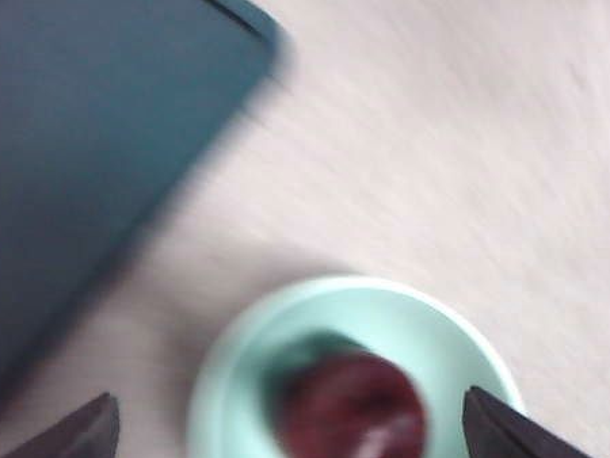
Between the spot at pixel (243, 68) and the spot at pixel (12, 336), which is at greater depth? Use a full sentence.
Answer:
Given the spot at pixel (243, 68) and the spot at pixel (12, 336), the farther one from the lens is the spot at pixel (243, 68).
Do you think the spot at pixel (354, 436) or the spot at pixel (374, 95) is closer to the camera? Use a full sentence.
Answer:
Measured from the camera, the closer of the spot at pixel (354, 436) and the spot at pixel (374, 95) is the spot at pixel (354, 436).
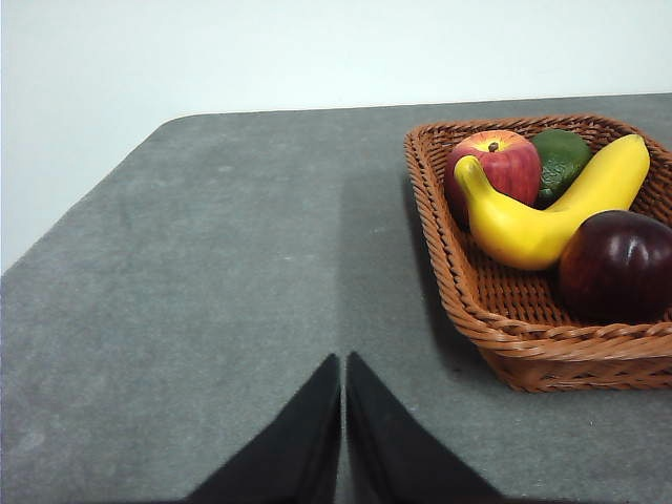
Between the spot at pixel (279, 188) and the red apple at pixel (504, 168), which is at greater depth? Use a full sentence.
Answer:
Given the spot at pixel (279, 188) and the red apple at pixel (504, 168), the farther one from the lens is the spot at pixel (279, 188).
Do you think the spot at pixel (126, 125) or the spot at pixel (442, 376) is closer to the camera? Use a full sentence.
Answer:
Measured from the camera, the closer of the spot at pixel (126, 125) and the spot at pixel (442, 376) is the spot at pixel (442, 376).
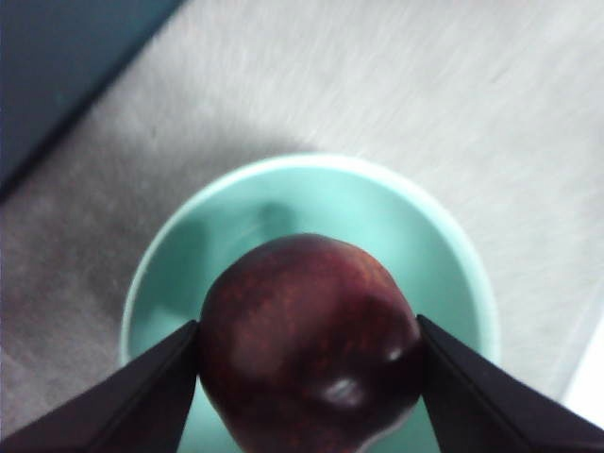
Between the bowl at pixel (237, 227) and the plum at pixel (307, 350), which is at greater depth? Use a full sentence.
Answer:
Given the bowl at pixel (237, 227) and the plum at pixel (307, 350), the farther one from the lens is the bowl.
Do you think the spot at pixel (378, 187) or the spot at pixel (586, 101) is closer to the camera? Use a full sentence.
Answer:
Measured from the camera, the closer of the spot at pixel (378, 187) and the spot at pixel (586, 101) is the spot at pixel (378, 187).
